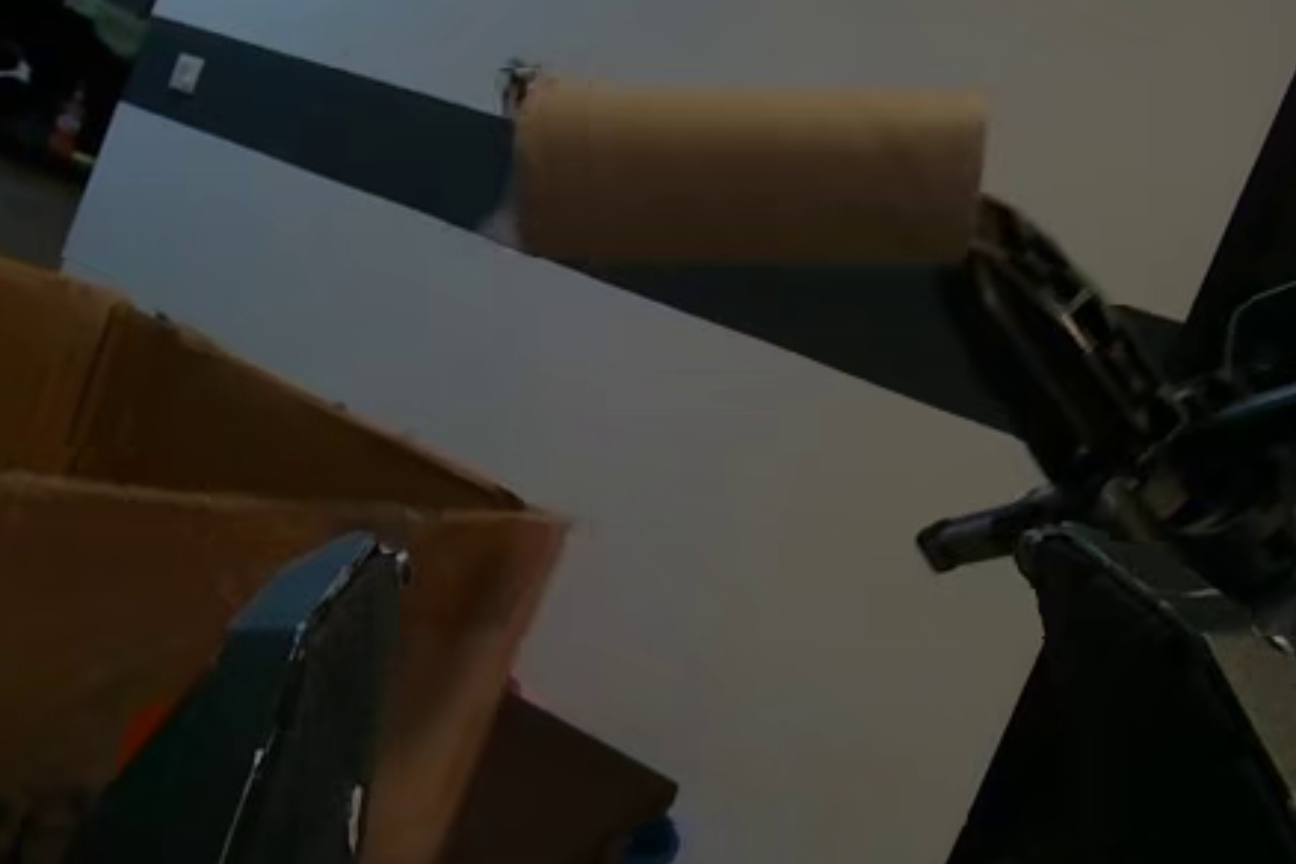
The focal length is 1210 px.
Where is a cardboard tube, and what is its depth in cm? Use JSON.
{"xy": [637, 208], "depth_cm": 25.9}
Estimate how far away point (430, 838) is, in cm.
46.8
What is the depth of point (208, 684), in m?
0.08
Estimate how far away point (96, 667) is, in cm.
26.9
